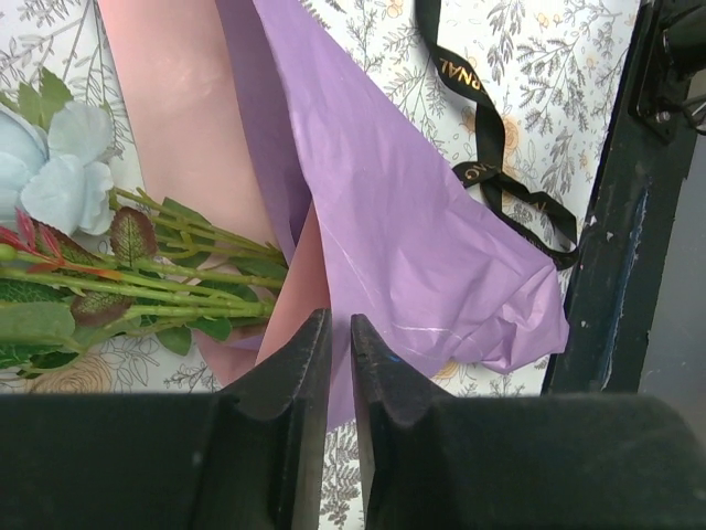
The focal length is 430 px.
1. To get the flowers at (66, 177) sliding away from the black ribbon at (485, 166), which side of it do I hit, left or right, camera view?
Right
2. If the flowers at (66, 177) were moved slightly leftward in the frame, would it get farther from the black ribbon at (485, 166) in the image?
Yes
3. Would the black ribbon at (485, 166) need a longer hook than the flowers at (66, 177) to pull it in to the camera?
Yes
4. If the flowers at (66, 177) were perfectly sharp in this shot, would any blur on the black ribbon at (485, 166) come from it being behind the focus or in front of the focus?
Behind the focus
